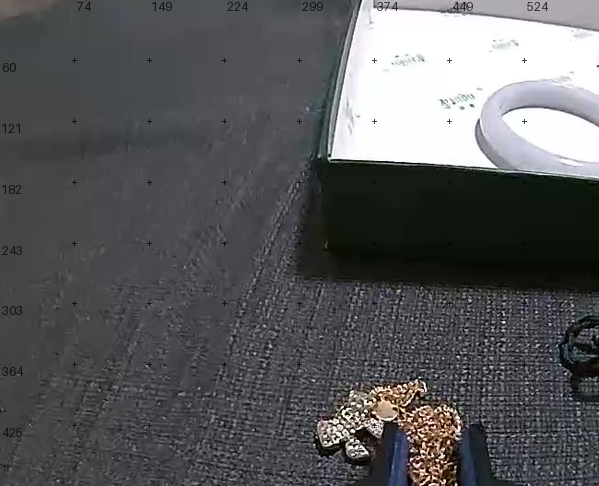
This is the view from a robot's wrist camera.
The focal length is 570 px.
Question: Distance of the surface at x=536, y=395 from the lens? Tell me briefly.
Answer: Roughly 0.131 metres.

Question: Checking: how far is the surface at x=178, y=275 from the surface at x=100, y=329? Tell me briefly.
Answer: That's roughly 0.029 metres.

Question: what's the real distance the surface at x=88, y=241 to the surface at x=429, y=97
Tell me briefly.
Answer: Just about 0.148 metres.

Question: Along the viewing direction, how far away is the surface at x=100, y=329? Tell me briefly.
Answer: It's 0.159 metres away.

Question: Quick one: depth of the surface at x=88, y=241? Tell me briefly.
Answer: Roughly 0.186 metres.

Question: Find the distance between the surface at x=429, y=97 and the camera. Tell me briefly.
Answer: 0.233 metres from the camera.

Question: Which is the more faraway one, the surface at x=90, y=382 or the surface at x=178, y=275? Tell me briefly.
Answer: The surface at x=178, y=275 sits farther back.

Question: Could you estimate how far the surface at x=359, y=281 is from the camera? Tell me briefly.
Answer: Close to 0.163 metres.

